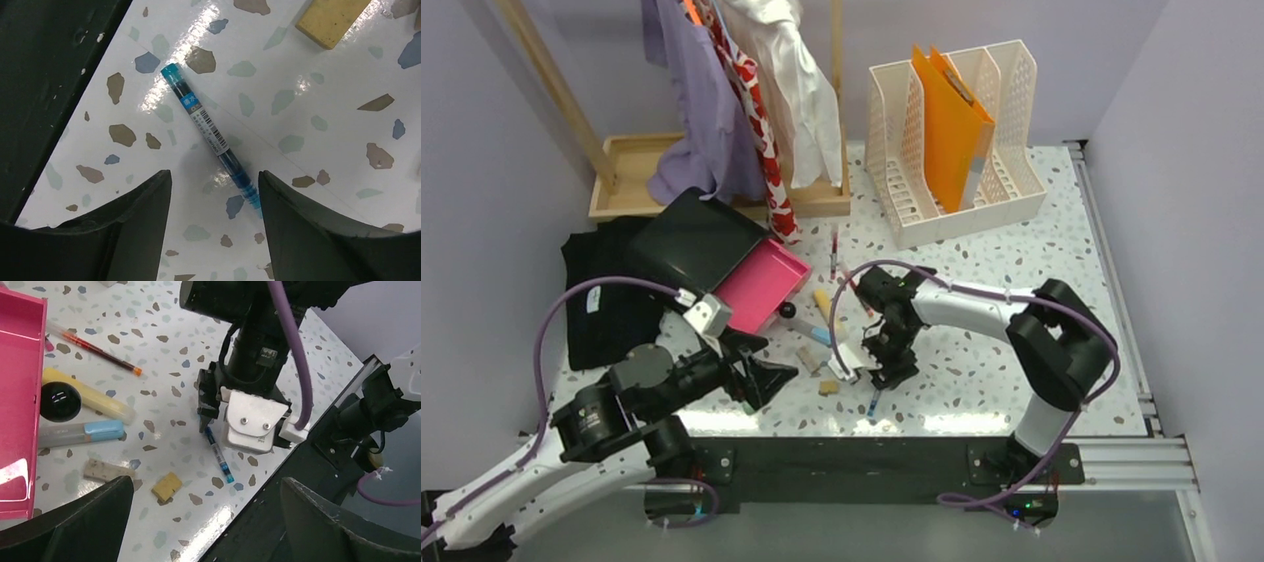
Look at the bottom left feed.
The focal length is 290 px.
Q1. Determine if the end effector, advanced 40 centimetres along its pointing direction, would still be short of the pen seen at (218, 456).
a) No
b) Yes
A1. a

